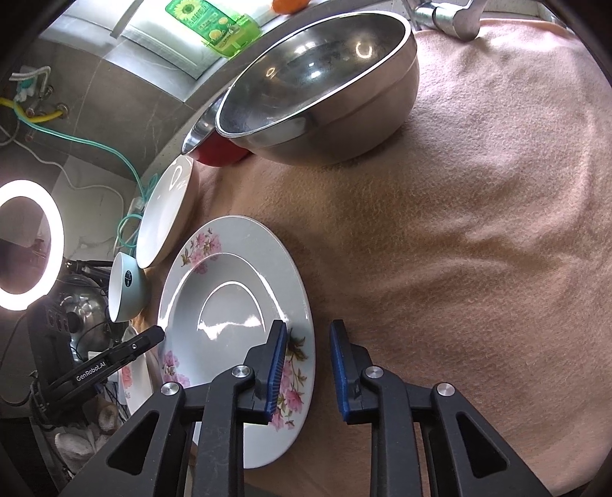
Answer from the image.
What distance separates the spot at pixel (x=374, y=402) from the camera? In m, please. Leave out the unit.
Answer: 0.064
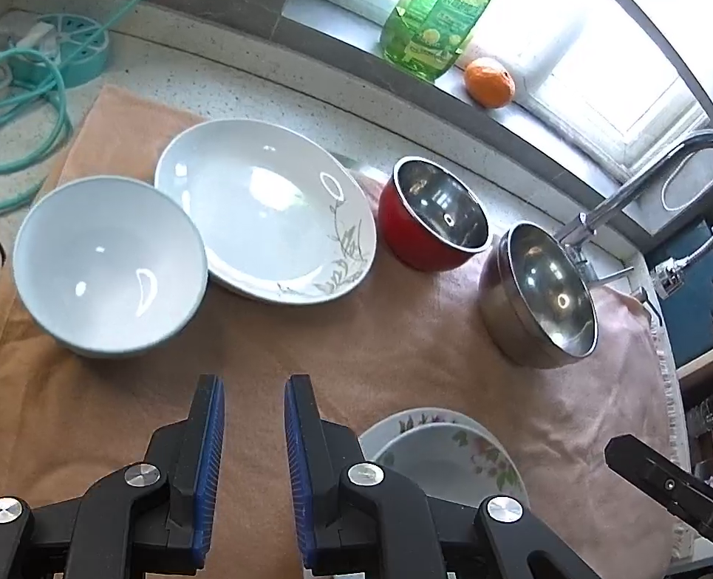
What distance separates the spot at pixel (x=519, y=150) from the camera? In m, please. Leave out the unit.
Answer: 0.631
